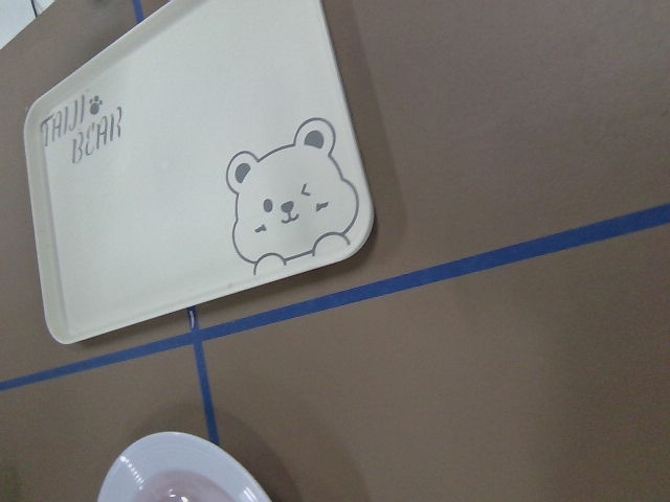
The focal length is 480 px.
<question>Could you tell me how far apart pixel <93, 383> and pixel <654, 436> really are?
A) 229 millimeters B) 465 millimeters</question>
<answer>B</answer>
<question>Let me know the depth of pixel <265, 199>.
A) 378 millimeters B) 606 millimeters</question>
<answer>A</answer>
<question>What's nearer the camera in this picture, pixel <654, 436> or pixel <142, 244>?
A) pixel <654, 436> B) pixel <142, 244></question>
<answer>A</answer>
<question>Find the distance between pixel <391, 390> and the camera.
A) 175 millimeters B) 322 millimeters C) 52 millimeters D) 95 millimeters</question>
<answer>B</answer>
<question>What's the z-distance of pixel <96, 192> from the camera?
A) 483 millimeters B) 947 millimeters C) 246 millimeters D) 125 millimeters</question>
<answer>A</answer>
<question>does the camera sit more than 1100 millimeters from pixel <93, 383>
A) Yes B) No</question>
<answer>B</answer>
